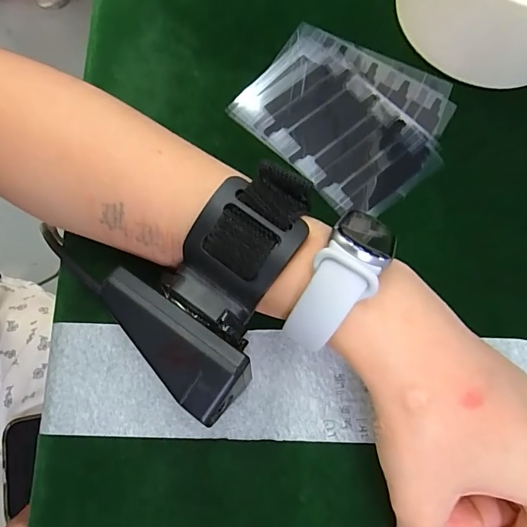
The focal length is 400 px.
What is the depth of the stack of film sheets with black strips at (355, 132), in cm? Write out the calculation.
Opposite edges: (283, 45), (430, 174)
Actual size: about 11.4 cm
Size in the image = sqrt((430 - 283)^2 + (174 - 45)^2) = 196 px
Distance from the camera = focal length * actual size / size in the image = 400 * 11.4 / 196 = 23.3 cm
